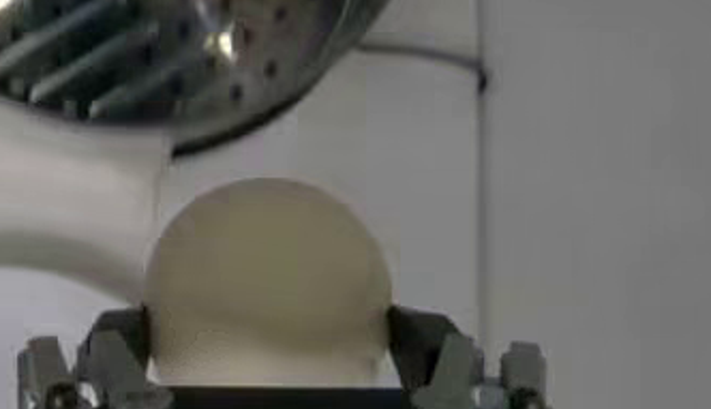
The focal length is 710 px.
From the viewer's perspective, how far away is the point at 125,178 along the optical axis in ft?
1.008

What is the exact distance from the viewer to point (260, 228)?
236 millimetres

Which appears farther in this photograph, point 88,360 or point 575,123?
point 575,123

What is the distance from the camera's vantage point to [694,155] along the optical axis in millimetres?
676

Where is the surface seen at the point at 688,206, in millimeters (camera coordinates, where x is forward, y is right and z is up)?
(663, 280, 0)

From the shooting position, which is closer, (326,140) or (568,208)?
(326,140)

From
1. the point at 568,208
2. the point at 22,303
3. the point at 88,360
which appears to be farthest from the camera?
the point at 568,208

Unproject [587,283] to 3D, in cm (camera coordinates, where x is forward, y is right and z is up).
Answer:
(61.4, 18.2, -6.2)

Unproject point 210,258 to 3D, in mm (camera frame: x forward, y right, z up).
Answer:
(230, -48, -18)

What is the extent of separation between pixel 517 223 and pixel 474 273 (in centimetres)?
5.3

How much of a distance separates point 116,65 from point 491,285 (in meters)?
0.348

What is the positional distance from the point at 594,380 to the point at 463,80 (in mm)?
259

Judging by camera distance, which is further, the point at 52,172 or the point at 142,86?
the point at 142,86

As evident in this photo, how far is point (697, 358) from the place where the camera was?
0.640 metres

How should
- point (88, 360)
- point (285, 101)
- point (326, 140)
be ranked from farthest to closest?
1. point (326, 140)
2. point (285, 101)
3. point (88, 360)

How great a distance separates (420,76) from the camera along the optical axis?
59.7 centimetres

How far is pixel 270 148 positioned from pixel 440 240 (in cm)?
15.3

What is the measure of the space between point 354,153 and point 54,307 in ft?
0.830

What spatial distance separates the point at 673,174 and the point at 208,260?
0.540 meters

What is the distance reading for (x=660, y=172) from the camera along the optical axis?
0.659 metres

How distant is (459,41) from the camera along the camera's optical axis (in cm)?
61.3

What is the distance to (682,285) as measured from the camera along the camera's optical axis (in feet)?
2.124

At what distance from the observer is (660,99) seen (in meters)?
0.672
